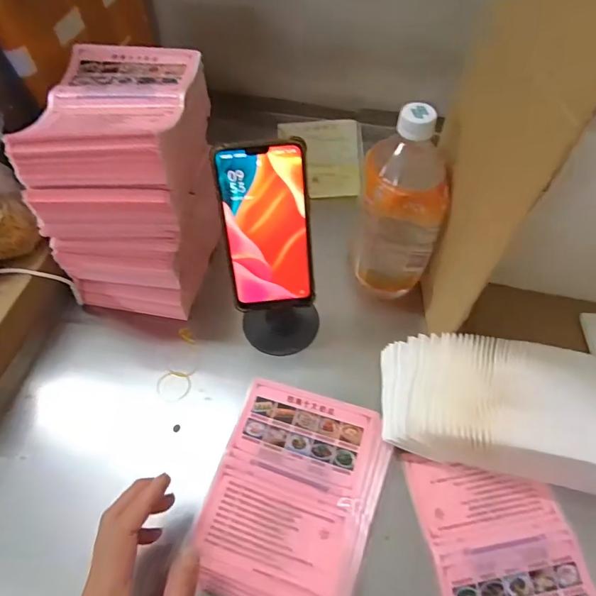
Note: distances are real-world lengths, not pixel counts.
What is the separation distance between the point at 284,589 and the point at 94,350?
31.5 centimetres

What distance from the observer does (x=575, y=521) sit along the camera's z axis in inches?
27.24

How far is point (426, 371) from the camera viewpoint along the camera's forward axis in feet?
1.343

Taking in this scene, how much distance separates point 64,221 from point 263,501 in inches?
11.99

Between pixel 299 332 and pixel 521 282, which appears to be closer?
pixel 299 332

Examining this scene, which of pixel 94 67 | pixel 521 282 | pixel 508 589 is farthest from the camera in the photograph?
pixel 521 282

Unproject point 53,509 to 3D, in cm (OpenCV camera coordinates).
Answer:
(-23.6, 20.4, 43.5)

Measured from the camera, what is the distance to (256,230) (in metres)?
0.395

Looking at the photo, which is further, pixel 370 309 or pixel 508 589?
pixel 370 309

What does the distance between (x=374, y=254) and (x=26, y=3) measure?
1.366 ft

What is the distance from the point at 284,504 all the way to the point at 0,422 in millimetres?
284

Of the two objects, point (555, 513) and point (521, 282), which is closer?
point (555, 513)

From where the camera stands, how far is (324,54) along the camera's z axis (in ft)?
2.021

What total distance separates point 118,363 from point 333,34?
1.632ft

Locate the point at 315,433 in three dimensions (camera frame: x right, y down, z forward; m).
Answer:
(0.016, 0.124, 0.412)

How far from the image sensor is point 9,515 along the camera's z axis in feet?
1.323

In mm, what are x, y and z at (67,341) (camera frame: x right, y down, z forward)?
(-250, 47, 487)

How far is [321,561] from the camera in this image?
35.5 centimetres

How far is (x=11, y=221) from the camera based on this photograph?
0.444 meters

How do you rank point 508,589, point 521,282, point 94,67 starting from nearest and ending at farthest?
1. point 508,589
2. point 94,67
3. point 521,282

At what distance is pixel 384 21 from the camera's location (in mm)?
563

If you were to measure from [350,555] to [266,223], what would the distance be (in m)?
0.281

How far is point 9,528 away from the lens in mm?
403
